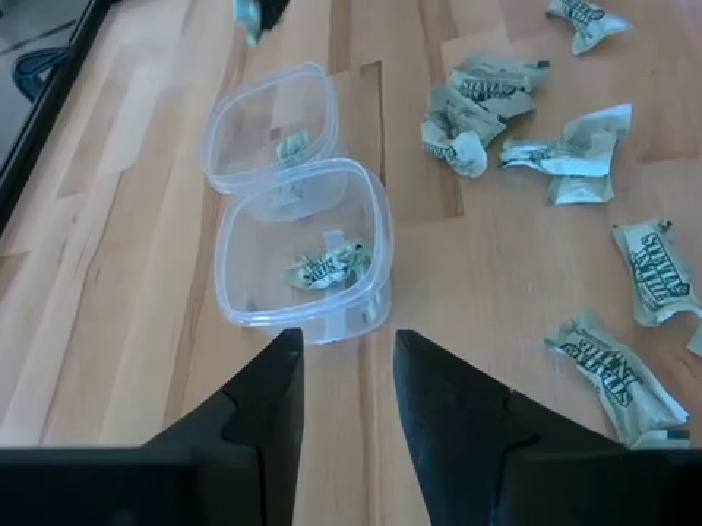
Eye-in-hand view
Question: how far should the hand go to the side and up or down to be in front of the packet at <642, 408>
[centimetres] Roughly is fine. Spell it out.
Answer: twelve centimetres to the right / six centimetres down

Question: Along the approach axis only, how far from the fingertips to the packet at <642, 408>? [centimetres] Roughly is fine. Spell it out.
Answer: five centimetres

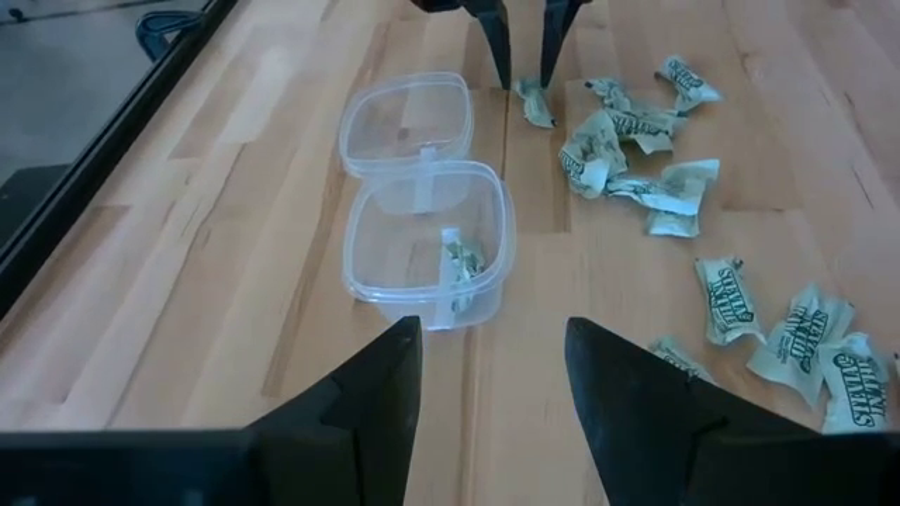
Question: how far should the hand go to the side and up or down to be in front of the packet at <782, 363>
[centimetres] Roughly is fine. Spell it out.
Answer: fourteen centimetres to the right / six centimetres down

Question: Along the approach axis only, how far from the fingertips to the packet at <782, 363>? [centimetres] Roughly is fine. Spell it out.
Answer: eight centimetres

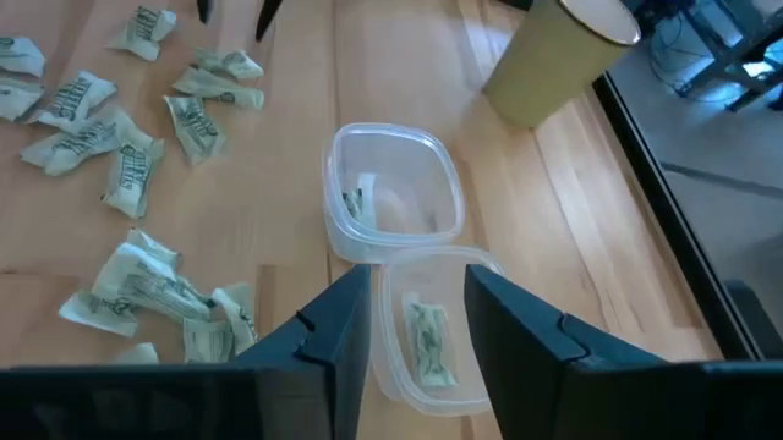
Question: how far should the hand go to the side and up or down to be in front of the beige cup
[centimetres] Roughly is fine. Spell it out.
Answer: fourteen centimetres to the right / eight centimetres up

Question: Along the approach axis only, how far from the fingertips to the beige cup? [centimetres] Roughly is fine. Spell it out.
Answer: twenty-six centimetres

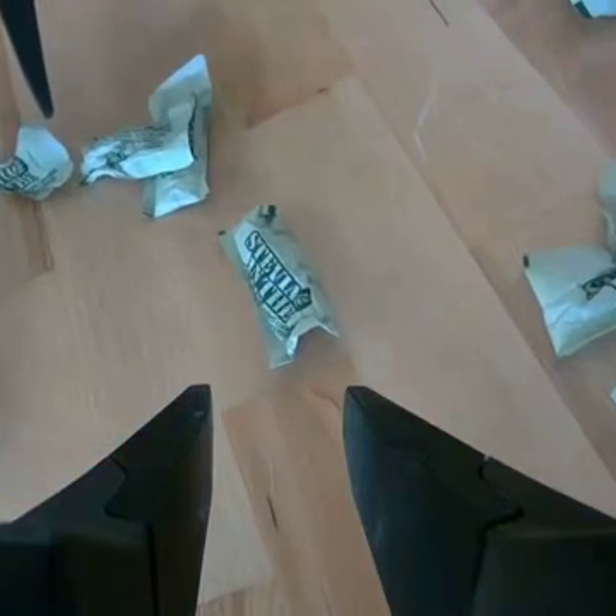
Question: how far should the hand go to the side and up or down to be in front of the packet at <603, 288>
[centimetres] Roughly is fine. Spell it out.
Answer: eight centimetres to the right / one centimetre up

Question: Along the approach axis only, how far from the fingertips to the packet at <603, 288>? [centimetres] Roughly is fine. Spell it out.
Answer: three centimetres

